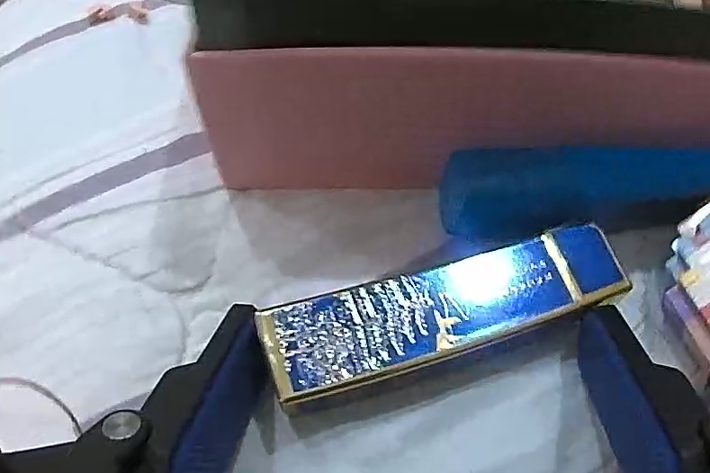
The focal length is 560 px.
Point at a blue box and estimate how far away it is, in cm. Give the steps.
Pixel: (345, 339)
Endpoints: (433, 268), (456, 354)
Size in pixels = sqrt((456 - 433)^2 + (354 - 268)^2) = 89 px
Real size: about 1.8 cm
Depth = focal length * real size / size in pixels = 560 * 1.8 / 89 = 11.3 cm
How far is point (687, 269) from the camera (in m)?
0.118
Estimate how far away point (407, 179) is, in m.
0.134
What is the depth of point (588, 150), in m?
0.128
